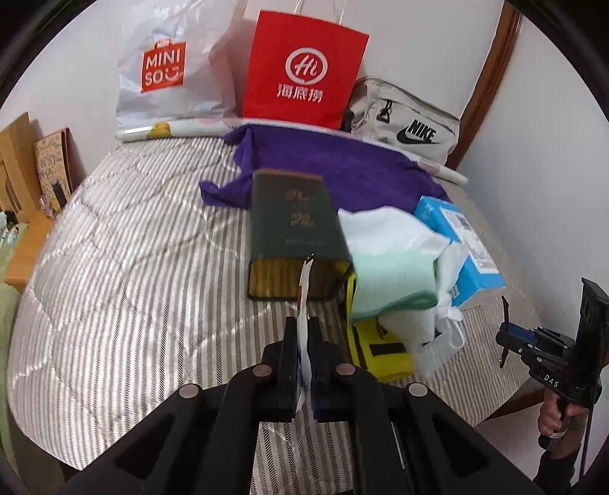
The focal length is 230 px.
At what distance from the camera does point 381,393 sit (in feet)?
0.214

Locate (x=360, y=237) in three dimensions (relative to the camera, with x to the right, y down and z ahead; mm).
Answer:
(52, -24, 198)

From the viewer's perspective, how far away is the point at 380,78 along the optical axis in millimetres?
391

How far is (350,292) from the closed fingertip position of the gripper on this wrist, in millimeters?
67

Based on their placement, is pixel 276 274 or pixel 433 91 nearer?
pixel 276 274

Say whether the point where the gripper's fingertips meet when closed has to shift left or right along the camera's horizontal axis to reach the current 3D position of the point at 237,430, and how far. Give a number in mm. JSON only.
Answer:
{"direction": "left", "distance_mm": 17}

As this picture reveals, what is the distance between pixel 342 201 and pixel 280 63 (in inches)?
13.07

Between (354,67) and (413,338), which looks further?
(354,67)

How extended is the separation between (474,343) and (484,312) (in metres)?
0.068

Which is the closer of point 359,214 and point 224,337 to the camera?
point 224,337

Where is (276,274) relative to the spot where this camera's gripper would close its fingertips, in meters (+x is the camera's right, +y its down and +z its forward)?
(-0.018, -0.027, 0.044)

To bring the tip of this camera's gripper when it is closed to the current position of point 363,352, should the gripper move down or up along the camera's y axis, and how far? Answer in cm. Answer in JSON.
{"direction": "down", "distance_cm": 3.4}

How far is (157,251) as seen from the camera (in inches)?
8.19

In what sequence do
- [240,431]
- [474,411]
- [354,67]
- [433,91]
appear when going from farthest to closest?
[433,91], [354,67], [474,411], [240,431]

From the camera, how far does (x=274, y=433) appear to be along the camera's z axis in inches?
5.46

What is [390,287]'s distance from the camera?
0.170 meters

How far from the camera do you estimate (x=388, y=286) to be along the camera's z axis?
0.563 ft

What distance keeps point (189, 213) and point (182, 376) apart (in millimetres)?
181

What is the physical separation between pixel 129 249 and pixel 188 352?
13.4cm

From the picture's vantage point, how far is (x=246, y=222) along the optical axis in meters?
0.259

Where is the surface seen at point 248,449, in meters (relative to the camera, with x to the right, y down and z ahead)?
(-0.013, 0.047, 0.044)

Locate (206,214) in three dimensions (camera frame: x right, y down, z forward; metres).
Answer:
(-0.110, -0.059, 0.253)

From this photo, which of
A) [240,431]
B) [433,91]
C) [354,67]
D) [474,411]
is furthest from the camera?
[433,91]

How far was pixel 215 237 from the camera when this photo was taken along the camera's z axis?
0.775ft

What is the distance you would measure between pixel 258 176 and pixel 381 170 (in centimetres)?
30.9

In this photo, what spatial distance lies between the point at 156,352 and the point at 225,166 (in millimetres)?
278

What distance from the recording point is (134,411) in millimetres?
117
